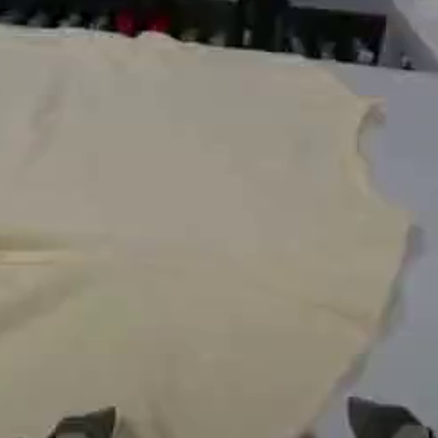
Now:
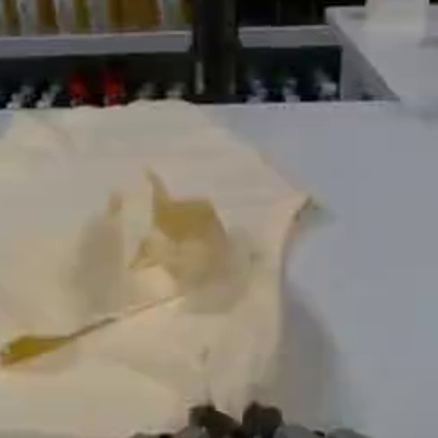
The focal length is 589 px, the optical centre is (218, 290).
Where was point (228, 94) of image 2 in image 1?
[272, 48]
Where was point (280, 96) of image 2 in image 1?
[319, 56]
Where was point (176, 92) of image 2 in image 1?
[219, 39]
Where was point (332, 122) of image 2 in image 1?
[394, 87]
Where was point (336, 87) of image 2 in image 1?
[374, 54]
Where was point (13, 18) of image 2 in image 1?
out of view
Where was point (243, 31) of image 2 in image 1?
out of view
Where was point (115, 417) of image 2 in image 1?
[252, 276]
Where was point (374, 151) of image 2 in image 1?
[430, 115]
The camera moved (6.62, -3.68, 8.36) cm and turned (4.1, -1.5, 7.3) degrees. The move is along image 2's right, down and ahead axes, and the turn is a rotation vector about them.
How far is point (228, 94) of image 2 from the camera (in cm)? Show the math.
In image 1: (272, 48)
Lens distortion: small
Corrected for the turn = (272, 48) rotated by (-4.1, 1.5, -7.3) degrees = (258, 90)
Shift in x = 258 − 228 = 30 px
Pixels from centre = 258 − 218 = 40 px
Depth = (focal length × move right − pixels from centre × move ahead) ÷ shift = (589 × 6.62 − 40 × 8.36) ÷ 30 = (3899.18 − 334.4) ÷ 30 = 3564.78 ÷ 30 = 118.8 cm
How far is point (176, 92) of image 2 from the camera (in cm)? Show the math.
In image 1: (219, 39)
Lens distortion: small
Corrected for the turn = (219, 39) rotated by (-4.1, 1.5, -7.3) degrees = (206, 88)
Shift in x = 206 − 176 = 30 px
Pixels from centre = 206 − 218 = -12 px
Depth = (focal length × move right − pixels from centre × move ahead) ÷ shift = (589 × 6.62 − (-12) × 8.36) ÷ 30 = (3899.18 − (-100.32)) ÷ 30 = 3999.5 ÷ 30 = 133.3 cm
